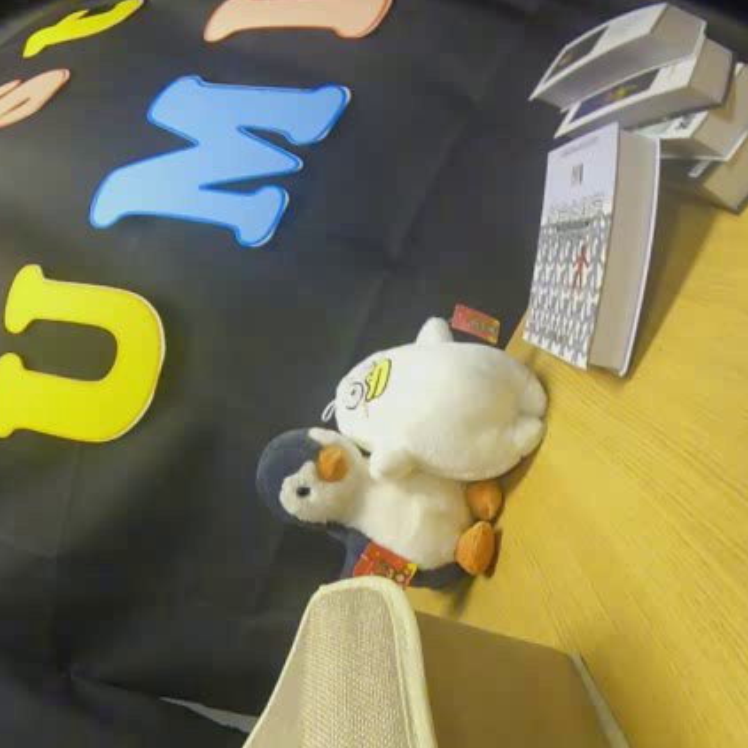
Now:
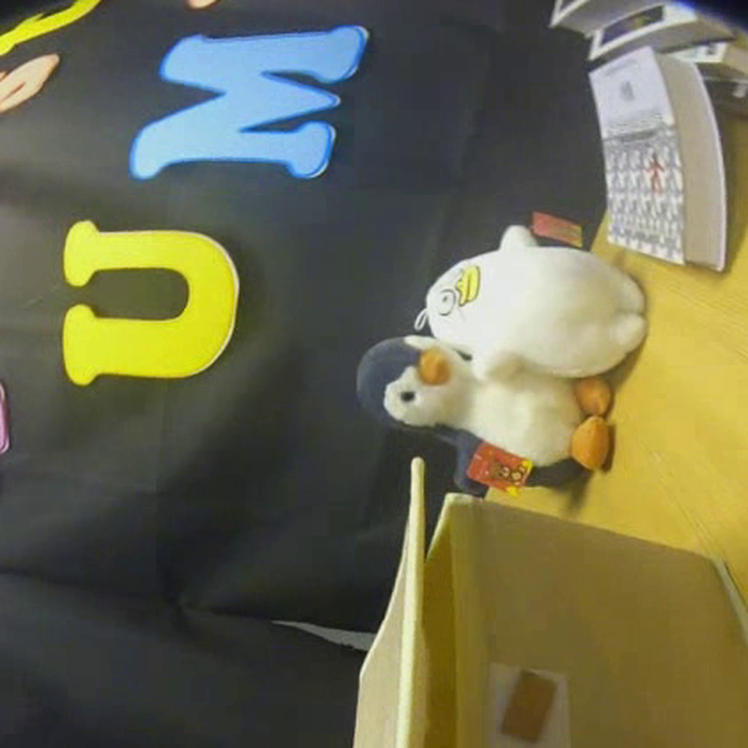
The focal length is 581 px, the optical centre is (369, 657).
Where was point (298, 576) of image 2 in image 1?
[187, 656]
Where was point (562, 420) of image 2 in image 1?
[450, 525]
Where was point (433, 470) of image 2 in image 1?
[324, 564]
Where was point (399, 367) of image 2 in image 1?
[299, 461]
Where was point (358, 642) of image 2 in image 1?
[241, 724]
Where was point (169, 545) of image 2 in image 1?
[62, 608]
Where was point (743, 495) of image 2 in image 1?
[611, 607]
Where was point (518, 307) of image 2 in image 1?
[422, 406]
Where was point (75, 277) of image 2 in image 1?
[12, 323]
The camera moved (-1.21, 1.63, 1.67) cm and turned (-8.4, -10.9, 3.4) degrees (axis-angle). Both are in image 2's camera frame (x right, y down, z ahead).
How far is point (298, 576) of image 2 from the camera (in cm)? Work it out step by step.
In image 1: (187, 656)
Lens distortion: too large to triangulate
Depth ≈ 109.0 cm
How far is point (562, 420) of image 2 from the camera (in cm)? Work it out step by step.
In image 1: (450, 525)
Lens distortion: too large to triangulate
Depth ≈ 44.0 cm
